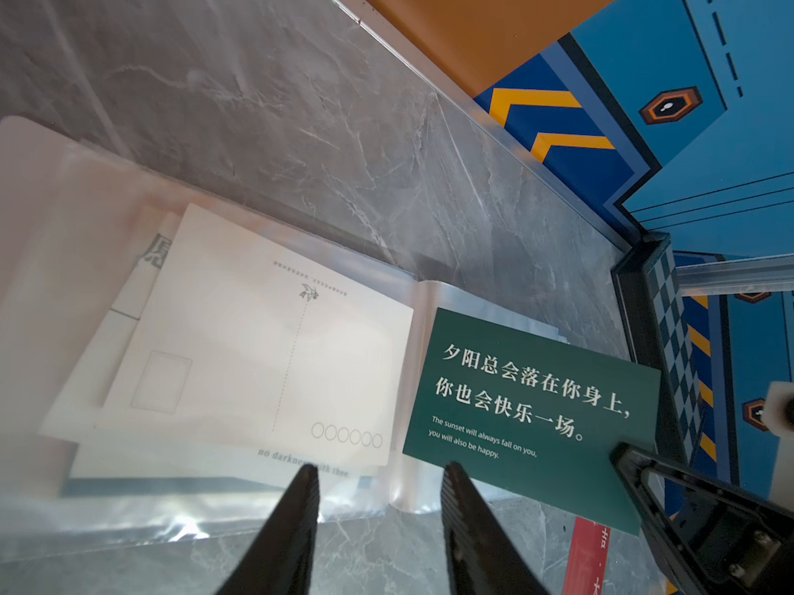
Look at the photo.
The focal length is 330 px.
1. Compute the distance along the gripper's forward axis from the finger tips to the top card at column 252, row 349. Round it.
7 centimetres
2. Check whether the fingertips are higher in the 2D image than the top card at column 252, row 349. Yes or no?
no
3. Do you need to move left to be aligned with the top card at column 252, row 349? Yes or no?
yes
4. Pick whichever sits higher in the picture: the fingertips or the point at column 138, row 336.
the point at column 138, row 336
